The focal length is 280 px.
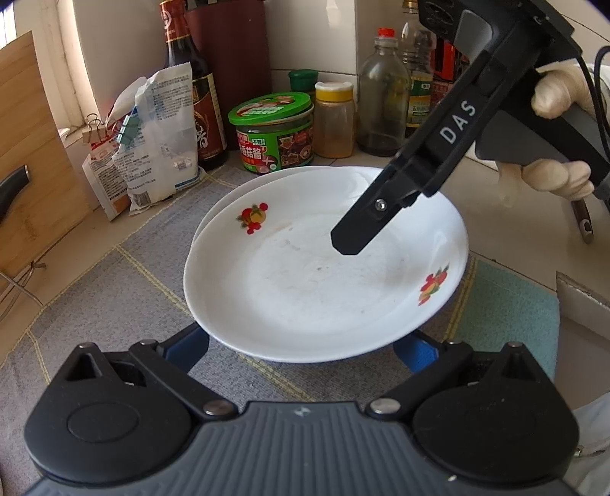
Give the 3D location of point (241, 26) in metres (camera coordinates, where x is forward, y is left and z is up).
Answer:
(0.282, 0.081, 0.308)

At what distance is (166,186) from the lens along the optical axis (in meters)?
0.305

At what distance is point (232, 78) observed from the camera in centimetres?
32.3

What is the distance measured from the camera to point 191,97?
0.273 m

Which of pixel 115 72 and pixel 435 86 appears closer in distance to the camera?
pixel 115 72

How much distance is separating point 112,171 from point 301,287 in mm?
286

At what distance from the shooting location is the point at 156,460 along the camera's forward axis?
38 mm

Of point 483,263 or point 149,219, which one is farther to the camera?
point 149,219

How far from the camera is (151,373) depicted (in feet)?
0.236

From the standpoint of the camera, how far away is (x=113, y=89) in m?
0.279

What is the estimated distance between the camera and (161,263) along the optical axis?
24.7cm

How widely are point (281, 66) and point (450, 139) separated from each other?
39.0cm

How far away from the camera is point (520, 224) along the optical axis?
255 millimetres

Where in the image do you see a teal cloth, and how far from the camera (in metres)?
(511, 312), 0.182 metres

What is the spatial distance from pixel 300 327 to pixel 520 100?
17.8cm

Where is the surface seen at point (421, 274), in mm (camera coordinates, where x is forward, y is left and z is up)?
(151, -67, -11)

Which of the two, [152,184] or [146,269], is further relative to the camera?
[152,184]

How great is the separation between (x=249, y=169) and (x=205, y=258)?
0.204m
